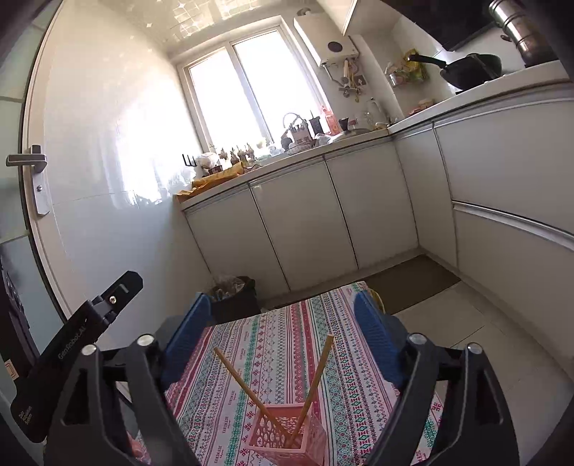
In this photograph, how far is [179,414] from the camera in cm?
33.2

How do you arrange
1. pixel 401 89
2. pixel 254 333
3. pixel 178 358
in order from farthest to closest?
pixel 401 89 → pixel 254 333 → pixel 178 358

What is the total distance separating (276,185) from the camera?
109.7 centimetres

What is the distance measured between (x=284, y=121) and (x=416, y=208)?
3.839 ft

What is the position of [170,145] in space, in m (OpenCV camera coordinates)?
(-0.711, -0.588, 1.191)

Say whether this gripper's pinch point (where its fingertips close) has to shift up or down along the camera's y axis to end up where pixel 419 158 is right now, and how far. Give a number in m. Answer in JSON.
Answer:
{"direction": "up", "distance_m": 0.399}

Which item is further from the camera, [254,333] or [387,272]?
[387,272]

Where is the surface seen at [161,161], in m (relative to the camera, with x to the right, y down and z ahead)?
(-0.675, -0.425, 1.050)

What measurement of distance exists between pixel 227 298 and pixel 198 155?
1.224 meters

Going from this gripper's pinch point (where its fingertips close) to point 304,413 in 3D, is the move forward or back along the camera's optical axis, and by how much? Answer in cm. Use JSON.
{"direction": "forward", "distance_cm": 7.2}

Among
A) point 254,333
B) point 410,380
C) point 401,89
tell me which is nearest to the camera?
point 410,380

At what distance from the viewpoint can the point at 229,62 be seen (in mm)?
1513

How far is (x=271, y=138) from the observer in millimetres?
1675

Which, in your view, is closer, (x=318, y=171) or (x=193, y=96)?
(x=318, y=171)

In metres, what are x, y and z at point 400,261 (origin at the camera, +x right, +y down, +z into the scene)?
(0.693, 0.143, 1.174)

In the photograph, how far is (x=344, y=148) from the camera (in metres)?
1.031

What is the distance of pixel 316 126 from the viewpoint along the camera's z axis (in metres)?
1.495

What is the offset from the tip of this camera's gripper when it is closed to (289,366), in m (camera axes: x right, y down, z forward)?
(0.014, 0.245, 0.294)

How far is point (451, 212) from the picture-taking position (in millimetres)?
727

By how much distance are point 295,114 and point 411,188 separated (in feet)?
3.408

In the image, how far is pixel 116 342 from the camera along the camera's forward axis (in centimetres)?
46.0

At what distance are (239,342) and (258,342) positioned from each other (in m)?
0.063

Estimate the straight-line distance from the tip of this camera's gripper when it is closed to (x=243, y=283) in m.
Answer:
1.032

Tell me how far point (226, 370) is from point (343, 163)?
3.348 ft

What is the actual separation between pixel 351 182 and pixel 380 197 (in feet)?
0.602

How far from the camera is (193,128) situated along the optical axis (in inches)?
64.32
